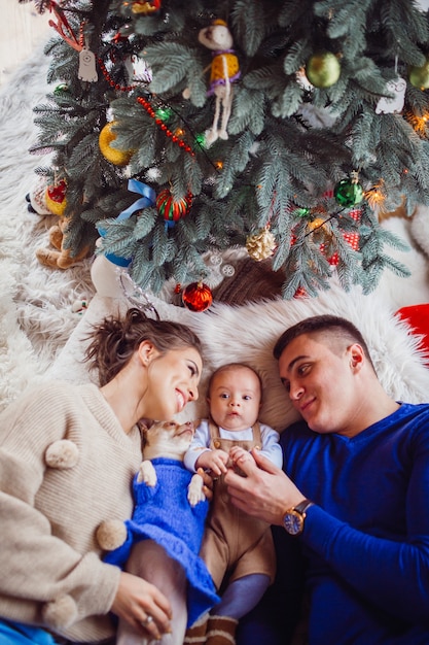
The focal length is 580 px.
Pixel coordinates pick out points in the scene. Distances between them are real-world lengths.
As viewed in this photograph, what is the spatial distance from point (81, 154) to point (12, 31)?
1.93m

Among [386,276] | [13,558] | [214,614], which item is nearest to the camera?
[13,558]

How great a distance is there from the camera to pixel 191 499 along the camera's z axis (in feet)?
4.29

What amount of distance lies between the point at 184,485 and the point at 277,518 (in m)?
0.22

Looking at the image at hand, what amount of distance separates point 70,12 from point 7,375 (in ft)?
3.52

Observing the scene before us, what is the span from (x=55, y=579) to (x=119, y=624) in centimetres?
17

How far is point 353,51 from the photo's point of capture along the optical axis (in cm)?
112

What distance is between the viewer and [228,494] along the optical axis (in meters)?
1.39

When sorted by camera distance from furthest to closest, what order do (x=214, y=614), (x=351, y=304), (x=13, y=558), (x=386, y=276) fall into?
(x=386, y=276)
(x=351, y=304)
(x=214, y=614)
(x=13, y=558)

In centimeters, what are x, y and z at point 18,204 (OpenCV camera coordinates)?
(-79, -48, 235)

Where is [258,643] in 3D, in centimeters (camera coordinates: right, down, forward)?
(10, 70, 127)

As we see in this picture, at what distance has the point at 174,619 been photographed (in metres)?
1.17

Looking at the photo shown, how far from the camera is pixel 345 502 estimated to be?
1353mm

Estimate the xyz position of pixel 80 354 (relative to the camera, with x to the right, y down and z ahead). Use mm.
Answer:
(-386, 94, 1678)

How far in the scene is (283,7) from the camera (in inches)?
44.9

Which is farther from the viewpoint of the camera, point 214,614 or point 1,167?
point 1,167

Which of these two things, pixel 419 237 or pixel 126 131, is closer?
pixel 126 131

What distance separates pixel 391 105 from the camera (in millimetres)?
1267

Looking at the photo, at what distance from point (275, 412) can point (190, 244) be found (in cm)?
51

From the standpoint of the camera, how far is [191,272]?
1.64m

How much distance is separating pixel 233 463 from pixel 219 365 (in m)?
0.32

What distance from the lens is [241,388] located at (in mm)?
1500

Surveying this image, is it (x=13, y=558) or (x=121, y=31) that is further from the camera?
(x=121, y=31)
